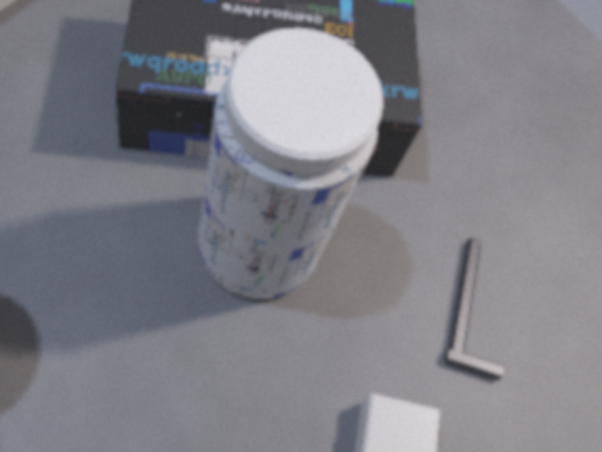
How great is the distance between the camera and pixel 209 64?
1.346ft

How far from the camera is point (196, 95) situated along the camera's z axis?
0.400 meters

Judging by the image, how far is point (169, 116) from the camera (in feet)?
1.364

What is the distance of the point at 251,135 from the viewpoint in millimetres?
290

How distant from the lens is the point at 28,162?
43.4cm
